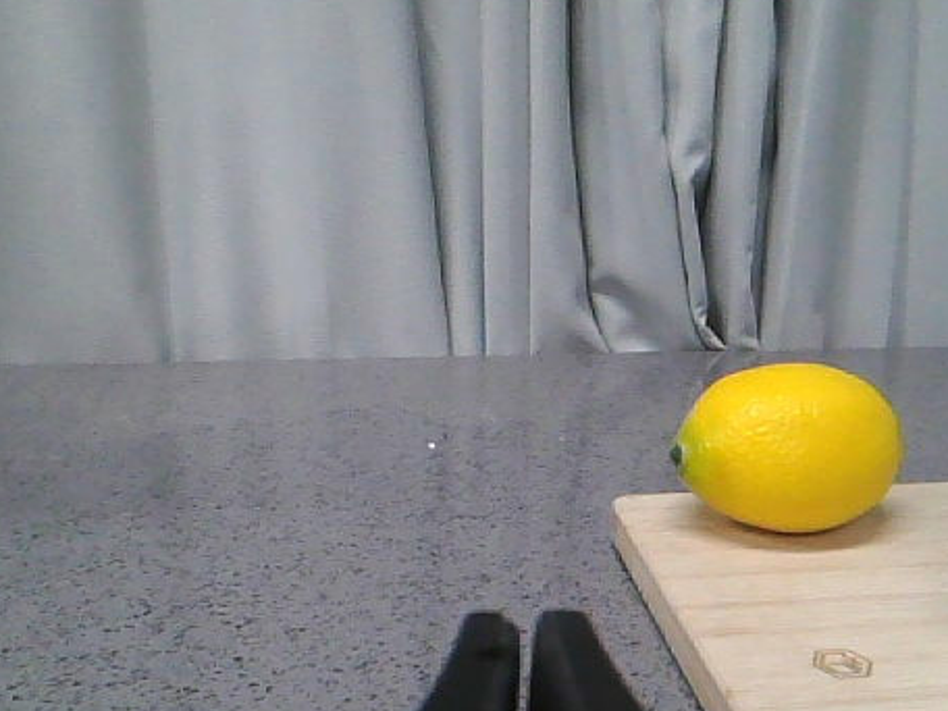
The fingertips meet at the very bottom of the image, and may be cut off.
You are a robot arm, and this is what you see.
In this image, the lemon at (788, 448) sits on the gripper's right.
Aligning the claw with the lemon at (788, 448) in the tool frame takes 9.7 cm right and 7.5 cm down.
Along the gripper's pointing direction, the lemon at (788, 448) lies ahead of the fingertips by 23.6 cm.
